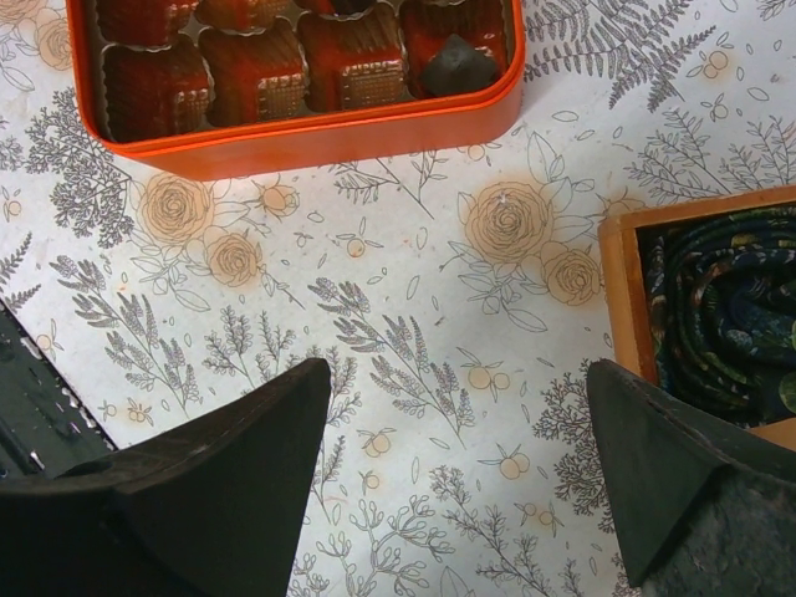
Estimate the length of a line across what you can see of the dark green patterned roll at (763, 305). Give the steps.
Real span: about 8.0 cm
Edge pixels: (749, 210), (781, 418)
Span in the image = sqrt((781 - 749)^2 + (418 - 210)^2) = 210 px
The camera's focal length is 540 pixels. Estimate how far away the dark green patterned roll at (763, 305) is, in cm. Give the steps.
Distance from the camera = focal length * real span / span in the image = 540 * 8.0 / 210 = 20.6 cm
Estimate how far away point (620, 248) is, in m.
0.217
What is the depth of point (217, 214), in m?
0.277
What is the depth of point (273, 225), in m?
0.275
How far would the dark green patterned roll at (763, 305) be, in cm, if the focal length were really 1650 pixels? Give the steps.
Distance from the camera = focal length * real span / span in the image = 1650 * 8.0 / 210 = 62.9 cm
